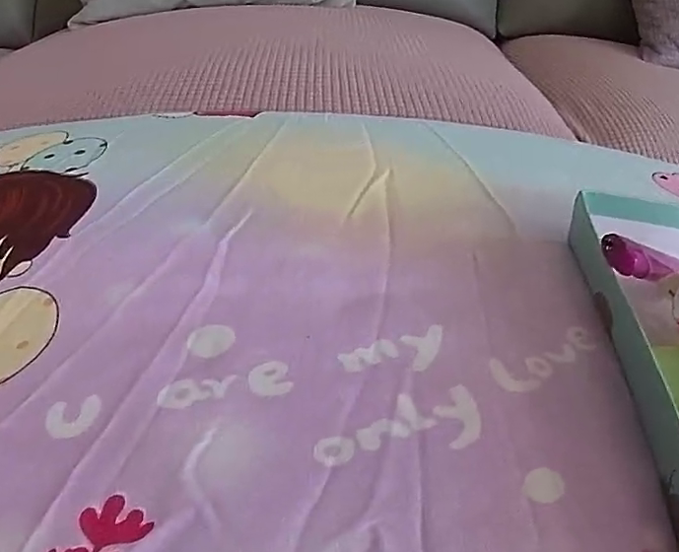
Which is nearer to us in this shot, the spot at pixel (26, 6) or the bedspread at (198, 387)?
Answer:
the bedspread at (198, 387)
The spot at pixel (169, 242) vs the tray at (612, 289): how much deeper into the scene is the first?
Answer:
5.1cm
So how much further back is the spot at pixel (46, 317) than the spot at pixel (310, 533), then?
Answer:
7.9cm
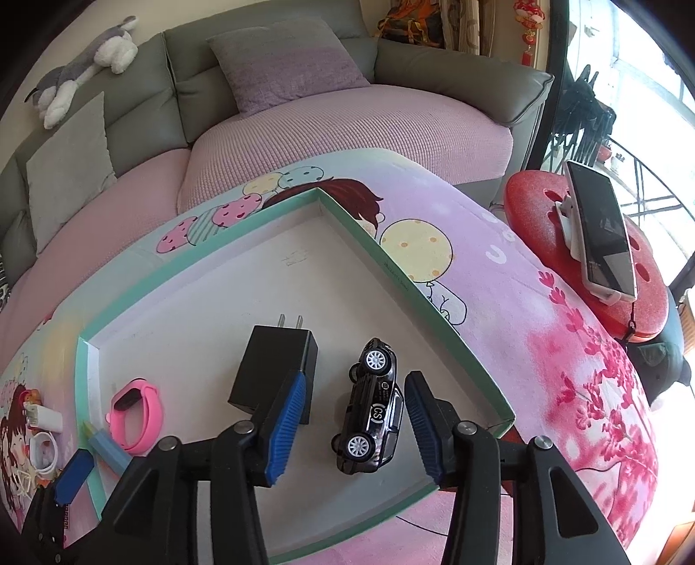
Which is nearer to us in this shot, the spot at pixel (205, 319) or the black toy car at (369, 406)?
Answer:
the black toy car at (369, 406)
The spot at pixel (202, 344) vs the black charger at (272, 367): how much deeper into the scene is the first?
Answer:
4.2cm
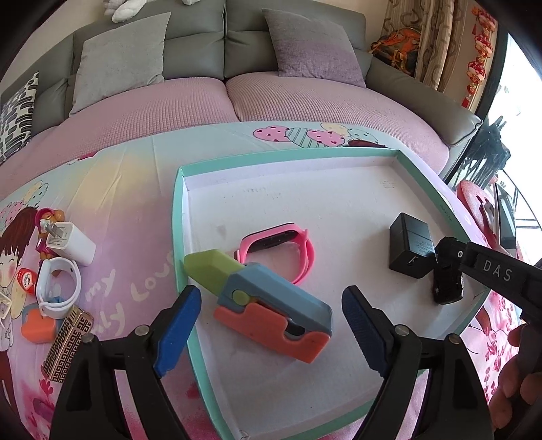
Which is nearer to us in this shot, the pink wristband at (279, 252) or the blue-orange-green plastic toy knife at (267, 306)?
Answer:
the blue-orange-green plastic toy knife
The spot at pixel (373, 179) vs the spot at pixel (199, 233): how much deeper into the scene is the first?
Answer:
6.5cm
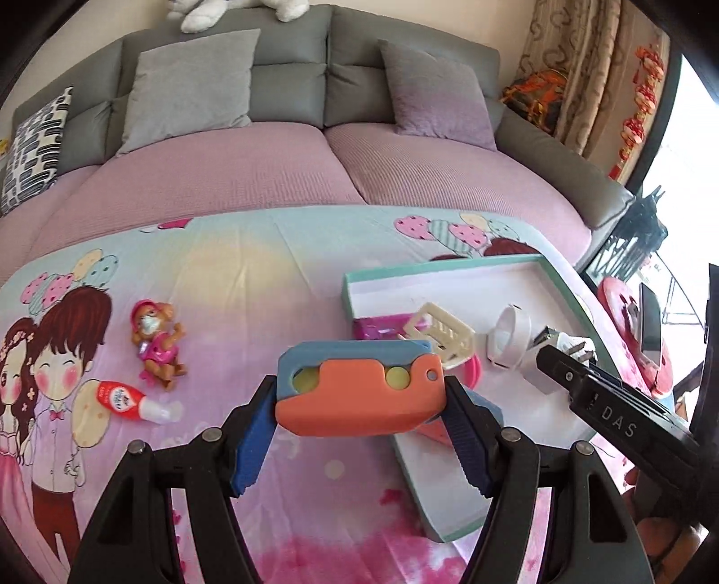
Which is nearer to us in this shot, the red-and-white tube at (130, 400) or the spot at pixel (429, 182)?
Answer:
the red-and-white tube at (130, 400)
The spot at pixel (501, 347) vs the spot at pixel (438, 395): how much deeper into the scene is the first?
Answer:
13.5cm
